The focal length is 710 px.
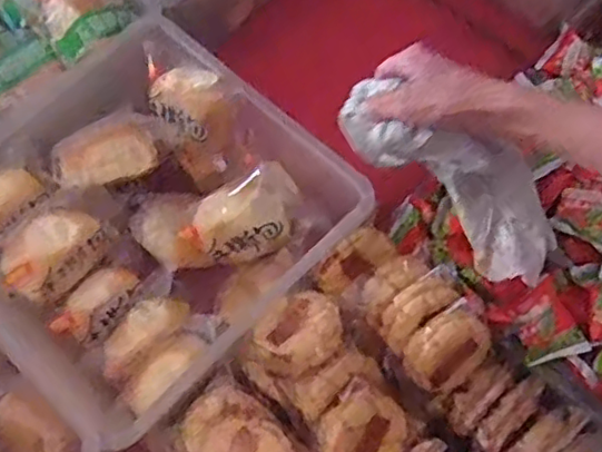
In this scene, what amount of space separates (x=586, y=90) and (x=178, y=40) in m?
0.40

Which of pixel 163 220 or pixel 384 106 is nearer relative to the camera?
pixel 384 106

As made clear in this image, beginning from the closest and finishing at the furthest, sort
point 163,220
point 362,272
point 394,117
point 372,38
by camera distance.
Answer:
point 394,117, point 362,272, point 163,220, point 372,38

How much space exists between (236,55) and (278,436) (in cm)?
55.1

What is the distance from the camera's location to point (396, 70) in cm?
57.2

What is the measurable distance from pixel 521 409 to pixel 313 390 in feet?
0.61

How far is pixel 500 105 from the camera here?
0.49 meters

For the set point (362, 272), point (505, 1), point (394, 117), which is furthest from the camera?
point (505, 1)

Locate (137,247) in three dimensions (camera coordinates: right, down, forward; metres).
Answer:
(-0.151, 0.020, 0.665)

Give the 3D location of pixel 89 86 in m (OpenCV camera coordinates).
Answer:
(-0.198, -0.131, 0.676)

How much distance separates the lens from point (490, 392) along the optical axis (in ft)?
1.96

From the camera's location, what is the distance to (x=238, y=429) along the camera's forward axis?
21.39 inches

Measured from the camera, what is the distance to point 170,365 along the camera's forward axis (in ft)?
1.97

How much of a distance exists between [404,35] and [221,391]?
55.2 centimetres

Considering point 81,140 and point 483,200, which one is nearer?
point 483,200

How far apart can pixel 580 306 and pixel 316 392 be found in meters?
0.24

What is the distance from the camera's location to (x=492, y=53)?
2.878 ft

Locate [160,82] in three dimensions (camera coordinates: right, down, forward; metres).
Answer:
(-0.127, -0.130, 0.653)

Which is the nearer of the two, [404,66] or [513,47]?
[404,66]

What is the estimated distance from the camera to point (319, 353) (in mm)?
543

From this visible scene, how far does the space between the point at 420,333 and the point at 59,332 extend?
328mm

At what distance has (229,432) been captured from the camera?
544 mm

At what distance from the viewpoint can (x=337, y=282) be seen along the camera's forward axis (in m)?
0.59
